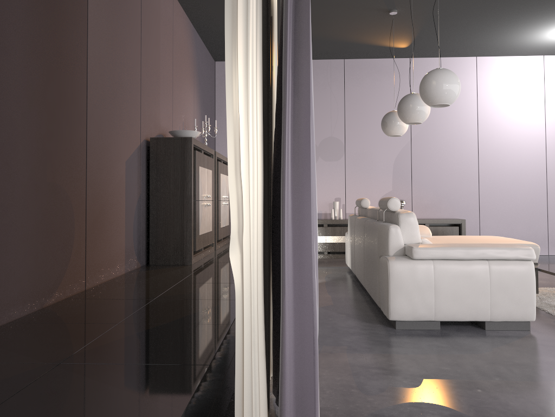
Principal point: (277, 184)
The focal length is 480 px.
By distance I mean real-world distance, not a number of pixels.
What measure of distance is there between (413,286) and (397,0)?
3440 mm

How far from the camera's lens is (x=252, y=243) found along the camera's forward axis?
1.37 metres

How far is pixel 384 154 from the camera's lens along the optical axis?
7308mm

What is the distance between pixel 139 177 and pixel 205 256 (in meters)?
1.12

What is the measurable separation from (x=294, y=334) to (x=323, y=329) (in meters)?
1.59

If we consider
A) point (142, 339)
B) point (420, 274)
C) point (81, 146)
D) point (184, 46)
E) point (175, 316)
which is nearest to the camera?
point (142, 339)

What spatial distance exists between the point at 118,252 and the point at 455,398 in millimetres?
2411

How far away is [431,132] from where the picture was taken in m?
7.29

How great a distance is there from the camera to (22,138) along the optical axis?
7.42 ft

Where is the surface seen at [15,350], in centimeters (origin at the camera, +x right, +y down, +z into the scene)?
(-94, 60, 173)

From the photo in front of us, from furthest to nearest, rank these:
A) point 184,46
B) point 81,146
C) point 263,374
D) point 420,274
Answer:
point 184,46
point 420,274
point 81,146
point 263,374

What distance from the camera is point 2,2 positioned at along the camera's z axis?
2.12 meters

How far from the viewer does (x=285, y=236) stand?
159 centimetres

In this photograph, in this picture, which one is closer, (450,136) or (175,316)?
(175,316)

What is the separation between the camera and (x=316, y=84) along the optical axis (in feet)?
24.2

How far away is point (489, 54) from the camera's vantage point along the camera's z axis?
7.19 metres

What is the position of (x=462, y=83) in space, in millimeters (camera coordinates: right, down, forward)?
(2802, -1528, 7289)

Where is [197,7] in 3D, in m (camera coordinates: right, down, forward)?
(-0.90, -1.98, 5.38)

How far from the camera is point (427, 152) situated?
23.9 ft

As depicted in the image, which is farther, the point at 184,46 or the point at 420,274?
the point at 184,46

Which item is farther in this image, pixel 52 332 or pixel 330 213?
pixel 330 213

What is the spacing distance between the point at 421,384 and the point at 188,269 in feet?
6.93

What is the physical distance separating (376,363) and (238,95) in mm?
1767
